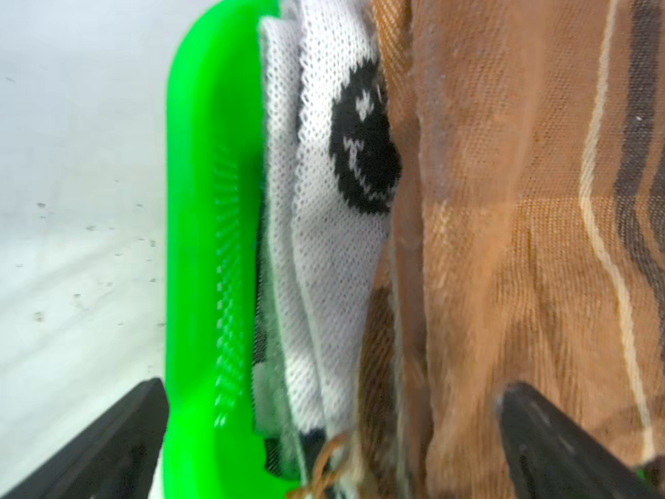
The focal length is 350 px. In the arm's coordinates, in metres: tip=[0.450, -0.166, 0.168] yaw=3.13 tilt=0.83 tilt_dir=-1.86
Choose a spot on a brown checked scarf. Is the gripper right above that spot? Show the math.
Brown checked scarf: pixel (612, 259)
Spot straight below the gripper: (305, 376)
Gap right in the image ≈ 0.130 m
Gap up in the image ≈ 0.044 m
Image right, in the arm's axes = (cos(yaw), sin(yaw)) = (cos(3.13), sin(3.13)) = (-1.000, 0.012)
Image up, in the arm's axes = (-sin(yaw), cos(yaw)) = (-0.012, -1.000)
Move = gap right × image right + gap up × image up = 0.130 × (-1.000, 0.012) + 0.044 × (-0.012, -1.000) = (-0.131, -0.042) m
Target = tip + move = (0.450, -0.166) + (-0.131, -0.042) = (0.319, -0.208) m
Distance to move = √((-0.131)² + (-0.042)²) = 0.138 m
Lined up (within 0.02 m)? 0.138 ≥ 0.02, so no
